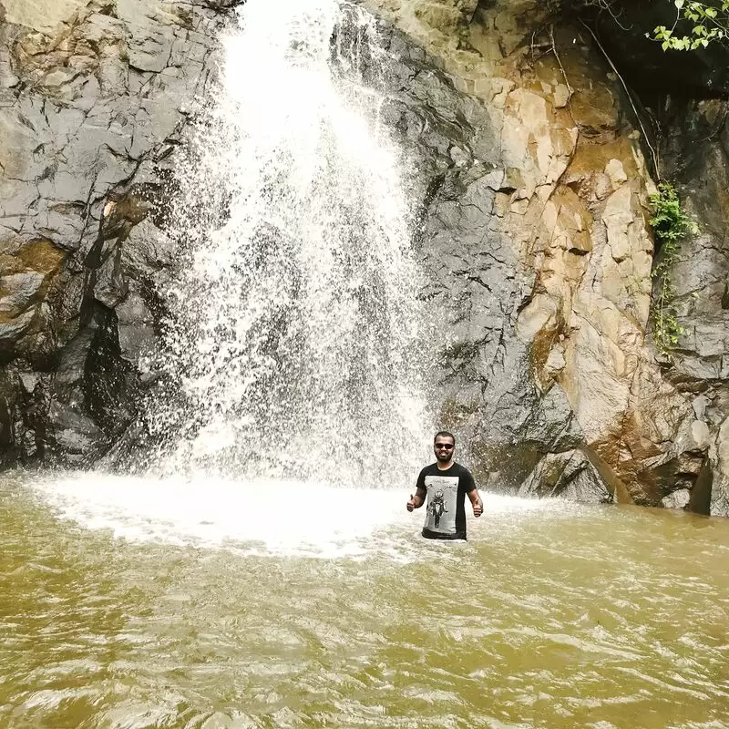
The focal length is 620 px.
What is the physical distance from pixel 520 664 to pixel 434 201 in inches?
341

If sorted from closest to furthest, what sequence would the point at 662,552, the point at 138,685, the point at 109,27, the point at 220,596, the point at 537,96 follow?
the point at 138,685
the point at 220,596
the point at 662,552
the point at 109,27
the point at 537,96

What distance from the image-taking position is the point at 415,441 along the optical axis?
906cm

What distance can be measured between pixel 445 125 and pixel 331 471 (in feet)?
22.5

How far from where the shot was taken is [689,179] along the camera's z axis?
12039mm

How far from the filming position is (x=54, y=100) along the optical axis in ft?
30.3

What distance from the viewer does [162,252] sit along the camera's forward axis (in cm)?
913

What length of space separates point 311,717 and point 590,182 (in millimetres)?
11035

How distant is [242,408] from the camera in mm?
8750

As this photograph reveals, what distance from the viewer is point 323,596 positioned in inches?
161

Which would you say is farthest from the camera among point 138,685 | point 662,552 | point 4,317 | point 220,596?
point 4,317

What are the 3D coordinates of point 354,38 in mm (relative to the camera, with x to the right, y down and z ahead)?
(-208, -6472, 12352)

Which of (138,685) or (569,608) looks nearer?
(138,685)

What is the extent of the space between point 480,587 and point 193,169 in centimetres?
795

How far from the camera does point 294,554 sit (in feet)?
16.4

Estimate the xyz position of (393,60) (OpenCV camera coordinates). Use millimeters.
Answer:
(560, -5930, 12133)

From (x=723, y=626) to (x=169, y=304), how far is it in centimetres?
757

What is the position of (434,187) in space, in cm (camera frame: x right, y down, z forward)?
(121, -309, 1084)

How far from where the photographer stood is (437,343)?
32.2 feet

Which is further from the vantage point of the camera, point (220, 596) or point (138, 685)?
point (220, 596)

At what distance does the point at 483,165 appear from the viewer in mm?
11094

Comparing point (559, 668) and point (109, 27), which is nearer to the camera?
point (559, 668)

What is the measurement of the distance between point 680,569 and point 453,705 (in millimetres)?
3421
